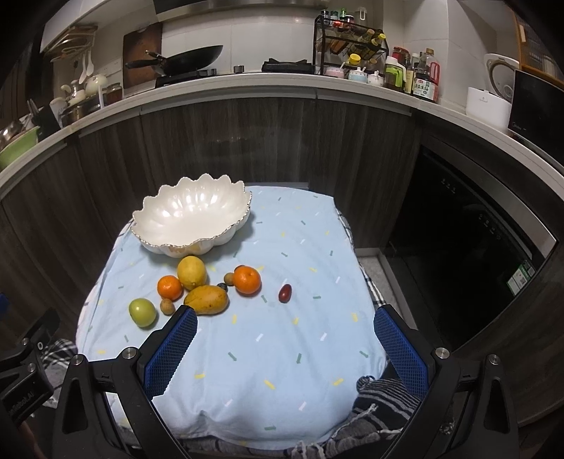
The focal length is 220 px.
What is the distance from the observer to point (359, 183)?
30.52 inches

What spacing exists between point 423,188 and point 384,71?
0.571 metres

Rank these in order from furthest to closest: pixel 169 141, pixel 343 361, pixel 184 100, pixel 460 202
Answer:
1. pixel 169 141
2. pixel 184 100
3. pixel 460 202
4. pixel 343 361

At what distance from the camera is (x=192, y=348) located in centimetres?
27.5

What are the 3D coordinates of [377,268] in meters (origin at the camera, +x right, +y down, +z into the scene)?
(0.452, 0.124, 0.997)

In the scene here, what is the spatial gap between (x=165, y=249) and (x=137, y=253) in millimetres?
134

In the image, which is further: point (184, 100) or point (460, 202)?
point (184, 100)

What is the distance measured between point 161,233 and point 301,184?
0.508 meters

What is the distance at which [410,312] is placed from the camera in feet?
2.482

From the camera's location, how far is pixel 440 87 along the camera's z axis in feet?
1.614

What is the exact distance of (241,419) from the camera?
0.671 feet

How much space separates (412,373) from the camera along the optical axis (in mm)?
63

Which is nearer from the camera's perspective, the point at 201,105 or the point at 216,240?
the point at 216,240

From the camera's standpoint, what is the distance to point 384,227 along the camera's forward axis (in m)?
0.932

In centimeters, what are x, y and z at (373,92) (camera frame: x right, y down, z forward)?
(27.8, -47.5, 52.1)

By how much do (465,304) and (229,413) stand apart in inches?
26.09

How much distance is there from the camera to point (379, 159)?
2.328ft

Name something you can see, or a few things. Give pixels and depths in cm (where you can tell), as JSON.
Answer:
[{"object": "mango", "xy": [206, 300], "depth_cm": 31.1}, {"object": "lemon", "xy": [191, 272], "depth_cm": 33.2}, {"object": "white scalloped bowl", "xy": [192, 217], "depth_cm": 50.7}, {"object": "dark red fruit", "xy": [285, 293], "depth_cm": 34.7}, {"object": "green apple", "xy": [142, 312], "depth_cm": 27.5}, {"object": "dark oven door", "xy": [476, 229]}]
